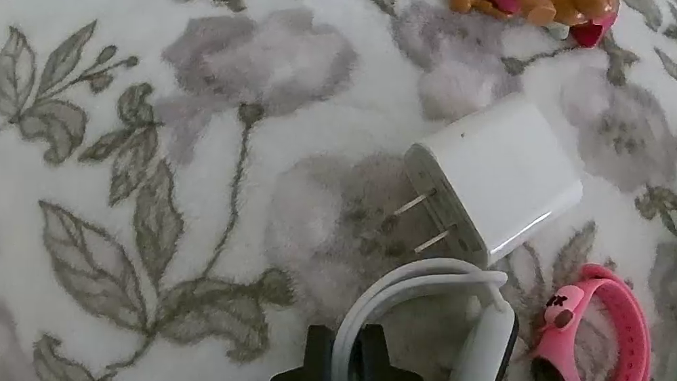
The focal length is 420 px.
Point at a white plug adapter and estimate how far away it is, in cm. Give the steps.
Pixel: (493, 173)
Edge pixels: (448, 125), (517, 245)
Span in the image = √((517 − 448)² + (245 − 125)²) = 138 px
Actual span ≈ 3.9 cm
Depth = focal length × actual span / span in the image = 420 × 3.9 / 138 = 11.9 cm
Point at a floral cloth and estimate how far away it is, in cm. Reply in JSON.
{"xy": [116, 91], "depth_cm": 13.1}
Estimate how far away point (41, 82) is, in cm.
12.8
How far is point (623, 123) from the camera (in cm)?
15.0
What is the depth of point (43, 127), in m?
0.13
